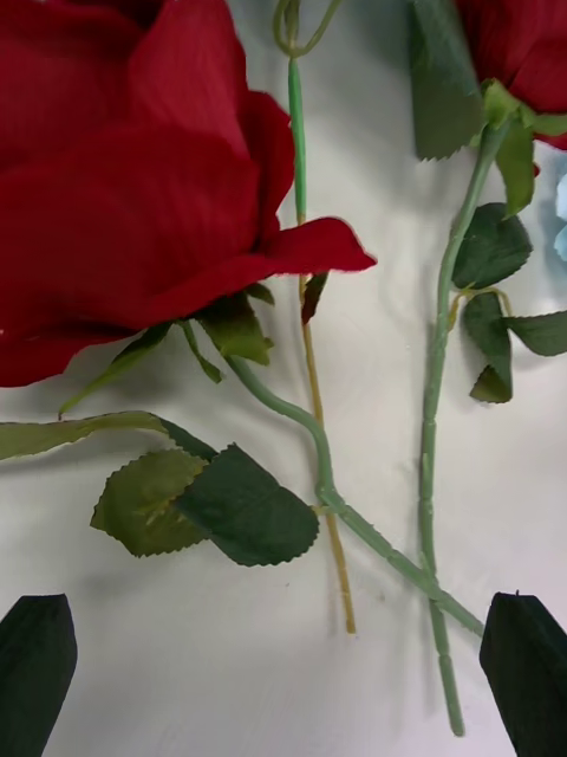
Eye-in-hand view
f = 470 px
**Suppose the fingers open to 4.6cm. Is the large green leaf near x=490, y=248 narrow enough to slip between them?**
Yes.

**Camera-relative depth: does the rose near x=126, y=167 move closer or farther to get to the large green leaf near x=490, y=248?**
Farther.

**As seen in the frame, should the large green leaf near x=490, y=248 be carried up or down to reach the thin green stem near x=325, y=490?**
Down.

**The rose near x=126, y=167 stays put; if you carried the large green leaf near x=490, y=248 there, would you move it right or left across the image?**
Left.

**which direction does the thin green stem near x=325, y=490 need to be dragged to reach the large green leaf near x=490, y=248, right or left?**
Right.

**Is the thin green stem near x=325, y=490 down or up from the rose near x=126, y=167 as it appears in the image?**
Down.

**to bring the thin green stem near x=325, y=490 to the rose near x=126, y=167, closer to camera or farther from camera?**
Closer.

